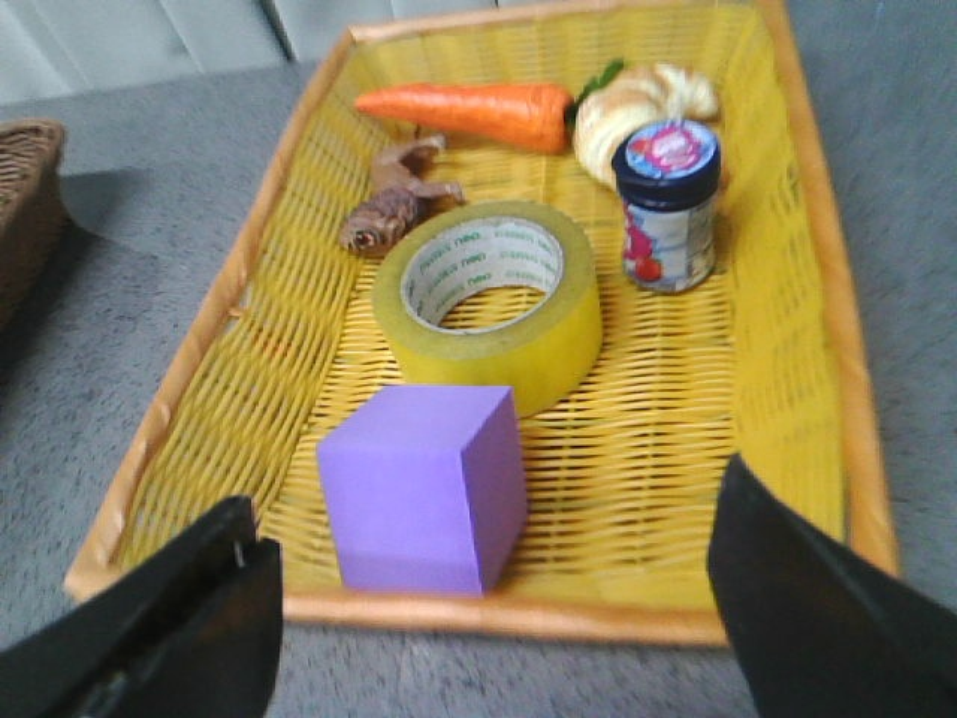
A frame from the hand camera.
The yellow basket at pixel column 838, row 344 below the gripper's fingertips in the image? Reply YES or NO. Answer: NO
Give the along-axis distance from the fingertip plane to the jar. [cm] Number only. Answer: 24.1
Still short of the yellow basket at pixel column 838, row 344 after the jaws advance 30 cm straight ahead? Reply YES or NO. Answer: NO
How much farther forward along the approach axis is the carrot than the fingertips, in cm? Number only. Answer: 38.5
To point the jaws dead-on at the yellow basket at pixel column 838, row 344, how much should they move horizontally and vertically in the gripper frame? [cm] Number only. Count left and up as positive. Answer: -13.4, -2.9
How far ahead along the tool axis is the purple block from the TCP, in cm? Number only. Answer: 12.3
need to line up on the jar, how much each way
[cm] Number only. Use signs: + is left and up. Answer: -8.5, 1.1
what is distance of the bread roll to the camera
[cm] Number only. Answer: 41.3
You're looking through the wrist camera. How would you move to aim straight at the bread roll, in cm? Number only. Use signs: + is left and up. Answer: -8.9, 5.2
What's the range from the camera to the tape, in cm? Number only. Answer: 41.6
